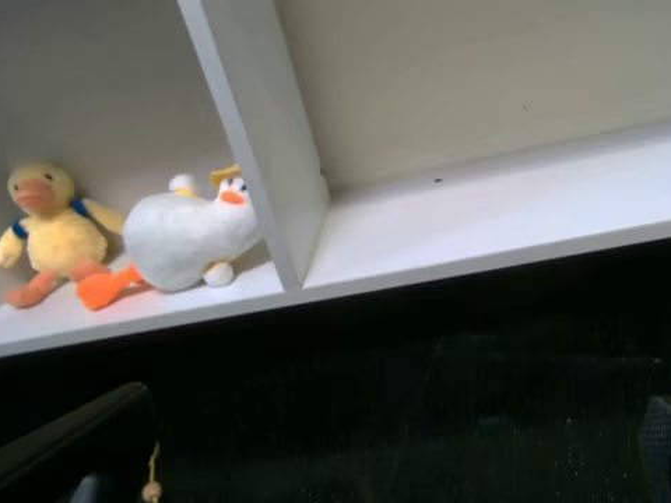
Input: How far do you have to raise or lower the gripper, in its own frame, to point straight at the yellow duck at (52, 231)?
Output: Down 10.5 cm.
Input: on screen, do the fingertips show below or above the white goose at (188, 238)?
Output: Below.
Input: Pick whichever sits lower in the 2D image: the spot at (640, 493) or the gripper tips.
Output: The spot at (640, 493).
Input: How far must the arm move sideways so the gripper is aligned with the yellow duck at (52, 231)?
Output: Left 30.2 cm.
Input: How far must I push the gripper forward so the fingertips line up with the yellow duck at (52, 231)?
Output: 30.0 cm.
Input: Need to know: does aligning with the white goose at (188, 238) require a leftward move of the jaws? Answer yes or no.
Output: Yes.
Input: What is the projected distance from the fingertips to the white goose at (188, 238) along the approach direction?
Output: 22.4 cm.
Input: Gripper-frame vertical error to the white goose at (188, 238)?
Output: Down 7.3 cm.
